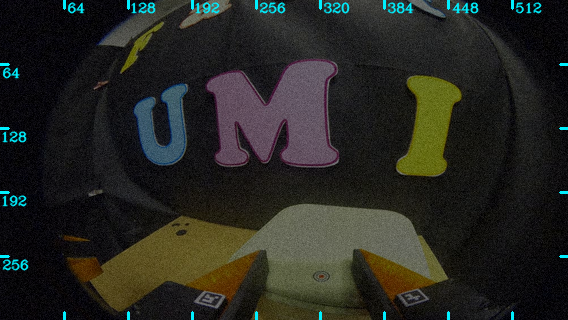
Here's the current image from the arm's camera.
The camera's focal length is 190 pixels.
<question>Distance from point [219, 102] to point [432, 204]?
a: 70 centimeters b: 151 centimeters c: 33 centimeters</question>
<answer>a</answer>
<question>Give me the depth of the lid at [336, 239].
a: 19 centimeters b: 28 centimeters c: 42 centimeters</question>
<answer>a</answer>
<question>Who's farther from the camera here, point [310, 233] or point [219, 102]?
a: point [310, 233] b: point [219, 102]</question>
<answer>b</answer>
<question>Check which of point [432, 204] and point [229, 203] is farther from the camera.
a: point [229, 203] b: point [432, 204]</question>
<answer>a</answer>
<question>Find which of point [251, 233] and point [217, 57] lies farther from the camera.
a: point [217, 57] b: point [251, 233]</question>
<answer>b</answer>
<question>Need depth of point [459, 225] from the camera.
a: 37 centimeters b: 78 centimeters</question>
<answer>a</answer>
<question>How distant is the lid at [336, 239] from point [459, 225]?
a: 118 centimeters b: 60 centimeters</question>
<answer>b</answer>
